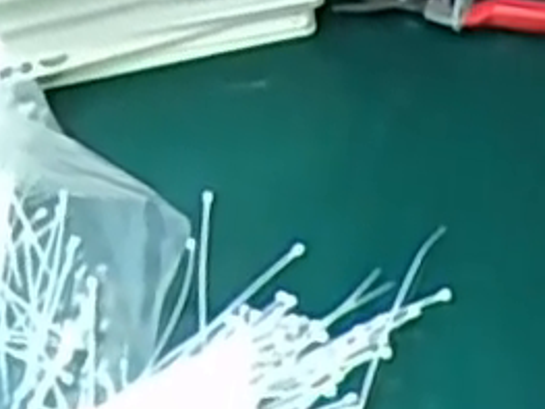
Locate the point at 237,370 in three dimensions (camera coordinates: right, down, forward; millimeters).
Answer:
(-14, 69, 521)

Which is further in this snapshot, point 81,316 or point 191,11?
point 191,11

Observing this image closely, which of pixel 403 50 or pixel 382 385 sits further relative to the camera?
pixel 403 50

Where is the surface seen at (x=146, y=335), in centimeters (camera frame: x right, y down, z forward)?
(-5.2, 5.5, 53.6)

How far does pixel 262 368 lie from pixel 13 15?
24.9 cm

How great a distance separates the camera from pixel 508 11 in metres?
0.641

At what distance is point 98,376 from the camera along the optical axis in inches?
20.97

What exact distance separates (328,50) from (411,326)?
0.207 m

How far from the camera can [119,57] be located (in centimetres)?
67.8

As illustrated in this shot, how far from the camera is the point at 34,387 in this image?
0.545 meters

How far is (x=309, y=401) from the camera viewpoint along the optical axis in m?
0.499

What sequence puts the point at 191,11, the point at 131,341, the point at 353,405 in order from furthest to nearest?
the point at 191,11
the point at 131,341
the point at 353,405

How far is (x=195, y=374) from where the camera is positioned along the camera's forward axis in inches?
20.60

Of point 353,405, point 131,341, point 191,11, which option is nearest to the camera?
point 353,405

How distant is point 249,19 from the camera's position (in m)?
0.671

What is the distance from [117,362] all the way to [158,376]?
0.100ft

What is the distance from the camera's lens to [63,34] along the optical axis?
0.668 meters

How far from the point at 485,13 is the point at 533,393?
0.781ft

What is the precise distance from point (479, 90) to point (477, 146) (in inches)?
1.87

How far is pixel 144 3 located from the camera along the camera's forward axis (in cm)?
66.2

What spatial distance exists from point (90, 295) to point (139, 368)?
0.053 meters

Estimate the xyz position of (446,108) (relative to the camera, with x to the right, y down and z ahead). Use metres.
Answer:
(0.090, -0.049, 0.628)
